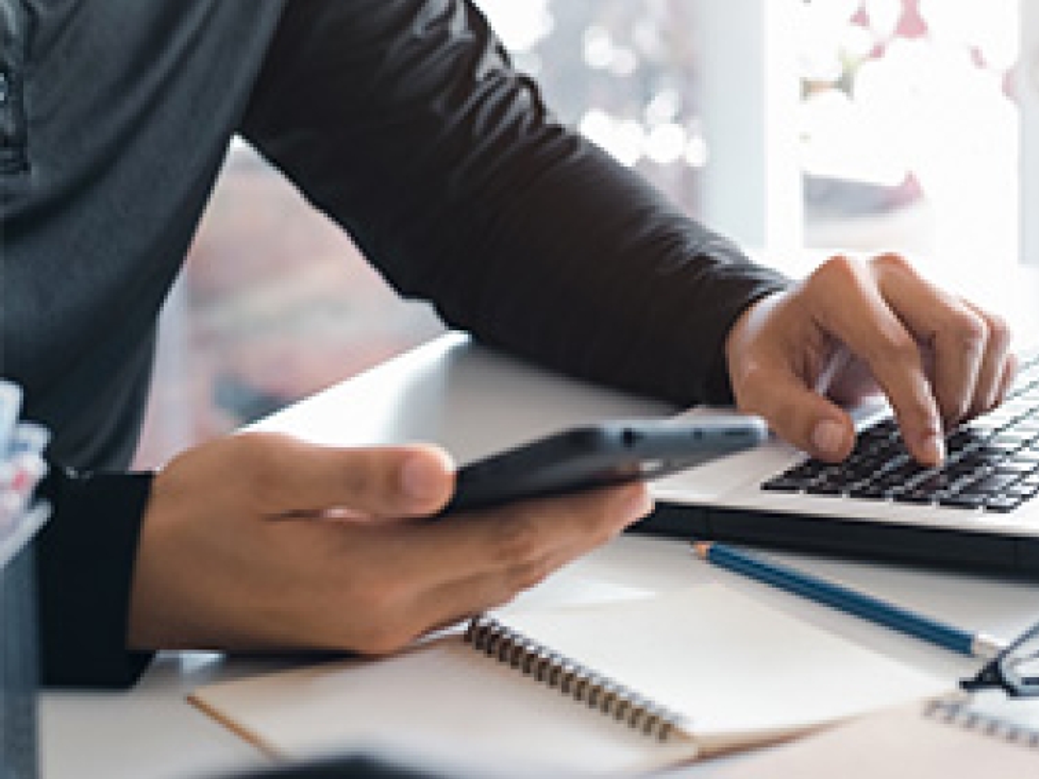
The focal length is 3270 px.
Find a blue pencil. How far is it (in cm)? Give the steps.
Position in the image: (851, 600)
Opposite edges: (694, 545), (997, 653)
Apparent size = √((997 − 694)² + (653 − 545)²) = 322 px
Actual size ≈ 11.6 cm
Depth = focal length × actual size / apparent size = 3270 × 11.6 / 322 = 117.8 cm
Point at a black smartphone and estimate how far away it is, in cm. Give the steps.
Position in the image: (602, 459)
Opposite edges: (456, 486), (767, 425)
Apparent size = √((767 − 456)² + (486 − 425)²) = 317 px
Actual size ≈ 10.4 cm
Depth = focal length × actual size / apparent size = 3270 × 10.4 / 317 = 107.3 cm
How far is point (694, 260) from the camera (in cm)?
155.0
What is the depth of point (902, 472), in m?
1.29
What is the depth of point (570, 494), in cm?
112.3
